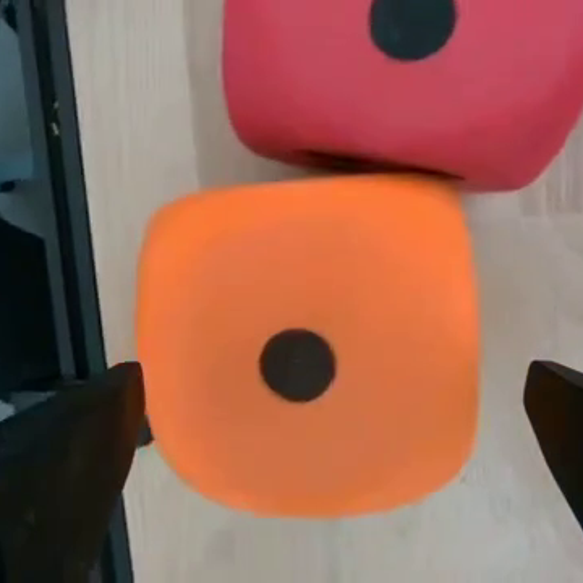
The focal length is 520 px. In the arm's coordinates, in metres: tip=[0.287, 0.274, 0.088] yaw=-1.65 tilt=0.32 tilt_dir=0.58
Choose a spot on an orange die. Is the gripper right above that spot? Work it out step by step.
Orange die: pixel (305, 347)
Spot straight below the gripper: (334, 376)
Offset right in the image ≈ -0.007 m
Offset up in the image ≈ 0.007 m
Image right, in the arm's axes = (cos(yaw), sin(yaw)) = (cos(-1.65), sin(-1.65)) = (-0.079, -0.997)
Image up, in the arm's axes = (-sin(yaw), cos(yaw)) = (0.997, -0.079)
Move = offset right · image right + offset up · image up = -0.007 · (-0.079, -0.997) + 0.007 · (0.997, -0.079) = (0.008, 0.006) m
Target = tip + move = (0.287, 0.274) + (0.008, 0.006) = (0.295, 0.280) m
Distance to move = √(0.008² + 0.006²) = 0.010 m
Lined up (within 0.02 m)? 0.010 < 0.02, so yes
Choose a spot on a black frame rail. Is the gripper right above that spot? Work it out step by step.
Black frame rail: pixel (60, 196)
Spot straight below the gripper: (334, 376)
Offset right in the image ≈ -0.106 m
Offset up in the image ≈ 0.044 m
Image right, in the arm's axes = (cos(yaw), sin(yaw)) = (cos(-1.65), sin(-1.65)) = (-0.079, -0.997)
Image up, in the arm's axes = (-sin(yaw), cos(yaw)) = (0.997, -0.079)
Move = offset right · image right + offset up · image up = -0.106 · (-0.079, -0.997) + 0.044 · (0.997, -0.079) = (0.052, 0.102) m
Target = tip + move = (0.287, 0.274) + (0.052, 0.102) = (0.339, 0.376) m
Distance to move = √(0.052² + 0.102²) = 0.114 m
Lined up (within 0.02 m)? 0.114 ≥ 0.02, so no
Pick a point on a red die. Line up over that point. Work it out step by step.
Red die: pixel (408, 81)
Spot straight below the gripper: (334, 376)
Offset right in the image ≈ 0.014 m
Offset up in the image ≈ 0.060 m
Image right, in the arm's axes = (cos(yaw), sin(yaw)) = (cos(-1.65), sin(-1.65)) = (-0.079, -0.997)
Image up, in the arm's axes = (-sin(yaw), cos(yaw)) = (0.997, -0.079)
Move = offset right · image right + offset up · image up = 0.014 · (-0.079, -0.997) + 0.060 · (0.997, -0.079) = (0.059, -0.019) m
Target = tip + move = (0.287, 0.274) + (0.059, -0.019) = (0.346, 0.255) m
Distance to move = √(0.059² + (-0.019)²) = 0.062 m
Lined up to begin with (within 0.02 m)? 0.062 ≥ 0.02, so no
